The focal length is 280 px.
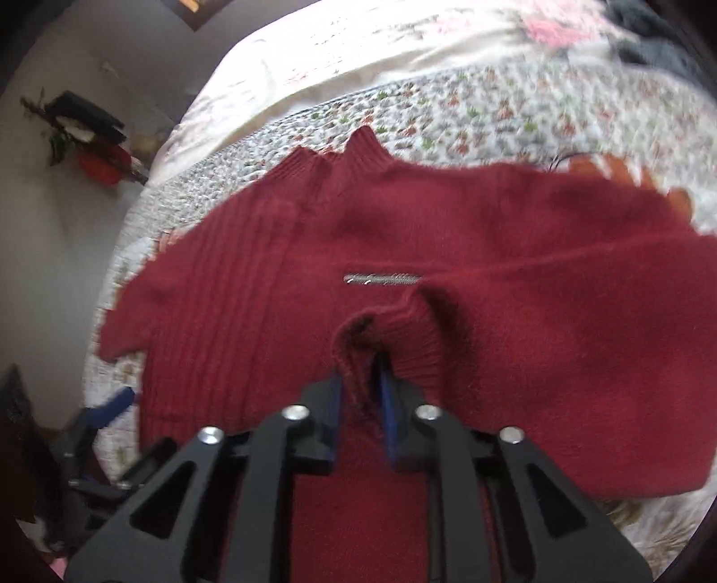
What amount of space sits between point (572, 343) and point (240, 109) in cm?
65.5

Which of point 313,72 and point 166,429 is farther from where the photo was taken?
point 313,72

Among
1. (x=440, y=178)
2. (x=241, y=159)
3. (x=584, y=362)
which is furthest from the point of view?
(x=241, y=159)

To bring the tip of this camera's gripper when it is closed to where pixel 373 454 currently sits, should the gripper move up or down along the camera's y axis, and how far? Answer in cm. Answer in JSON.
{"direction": "down", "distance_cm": 6.3}

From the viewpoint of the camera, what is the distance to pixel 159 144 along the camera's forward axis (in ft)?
5.088

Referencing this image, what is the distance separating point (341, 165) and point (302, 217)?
63mm

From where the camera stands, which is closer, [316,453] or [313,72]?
[316,453]

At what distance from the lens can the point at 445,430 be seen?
0.220 feet

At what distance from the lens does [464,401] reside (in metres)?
0.135

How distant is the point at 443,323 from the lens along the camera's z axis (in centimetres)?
14.3

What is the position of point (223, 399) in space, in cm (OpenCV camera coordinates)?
(-12.0, 9.2, 20.9)

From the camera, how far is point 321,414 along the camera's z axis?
0.265ft

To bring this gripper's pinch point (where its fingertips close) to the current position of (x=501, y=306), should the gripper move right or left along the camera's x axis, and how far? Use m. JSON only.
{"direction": "right", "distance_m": 0.078}

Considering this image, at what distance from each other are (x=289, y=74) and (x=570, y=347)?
1.988 feet

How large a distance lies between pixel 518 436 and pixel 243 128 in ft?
1.749

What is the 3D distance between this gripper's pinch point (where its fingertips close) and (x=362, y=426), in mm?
56

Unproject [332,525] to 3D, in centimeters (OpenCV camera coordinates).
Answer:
(-2.0, 16.3, 14.3)

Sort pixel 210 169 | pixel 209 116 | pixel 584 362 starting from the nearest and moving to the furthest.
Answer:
pixel 584 362 < pixel 210 169 < pixel 209 116

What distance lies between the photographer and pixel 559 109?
0.482 ft

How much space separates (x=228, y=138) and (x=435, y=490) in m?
0.554

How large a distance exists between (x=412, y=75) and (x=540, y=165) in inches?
8.46

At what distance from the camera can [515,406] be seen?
121 mm

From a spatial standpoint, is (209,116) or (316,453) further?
(209,116)

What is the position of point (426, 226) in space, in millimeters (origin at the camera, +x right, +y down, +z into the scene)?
(46, -47, 183)

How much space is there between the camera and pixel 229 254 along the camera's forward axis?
0.269 m

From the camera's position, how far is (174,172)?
508 mm

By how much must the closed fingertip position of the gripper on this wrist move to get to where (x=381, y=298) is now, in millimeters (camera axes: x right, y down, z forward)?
(12, -34, 50)
